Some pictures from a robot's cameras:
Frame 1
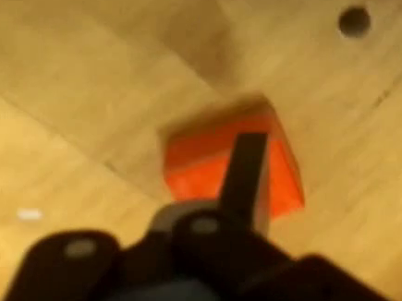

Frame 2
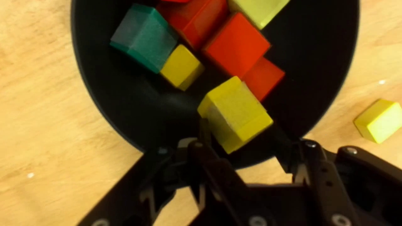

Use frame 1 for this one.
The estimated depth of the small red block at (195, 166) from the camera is seven inches.
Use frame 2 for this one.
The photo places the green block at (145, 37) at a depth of six inches.
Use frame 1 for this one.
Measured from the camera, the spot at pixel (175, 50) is seven inches away.
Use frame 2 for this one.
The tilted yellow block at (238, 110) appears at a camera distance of six inches.
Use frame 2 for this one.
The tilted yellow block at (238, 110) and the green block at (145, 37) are three inches apart.
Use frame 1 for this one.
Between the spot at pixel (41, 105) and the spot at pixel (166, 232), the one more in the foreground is the spot at pixel (166, 232).
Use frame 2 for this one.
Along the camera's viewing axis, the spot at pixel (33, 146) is eight inches out.
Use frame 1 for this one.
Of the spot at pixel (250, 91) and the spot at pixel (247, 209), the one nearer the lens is the spot at pixel (247, 209).
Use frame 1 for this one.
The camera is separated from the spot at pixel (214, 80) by seven inches.
